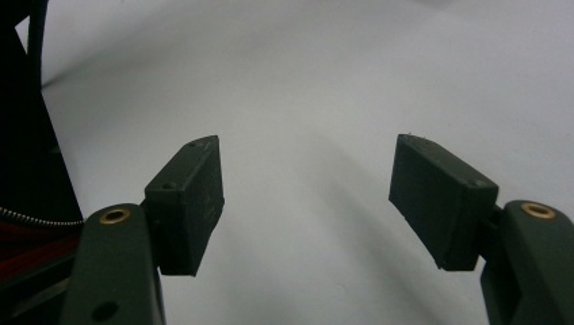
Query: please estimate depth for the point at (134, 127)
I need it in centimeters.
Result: It's roughly 23.4 centimetres from the lens.
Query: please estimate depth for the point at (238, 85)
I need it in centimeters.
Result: It's roughly 22.0 centimetres from the lens.
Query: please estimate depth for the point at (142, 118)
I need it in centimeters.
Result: It's roughly 23.6 centimetres from the lens.
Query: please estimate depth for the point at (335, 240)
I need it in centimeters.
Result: It's roughly 14.5 centimetres from the lens.
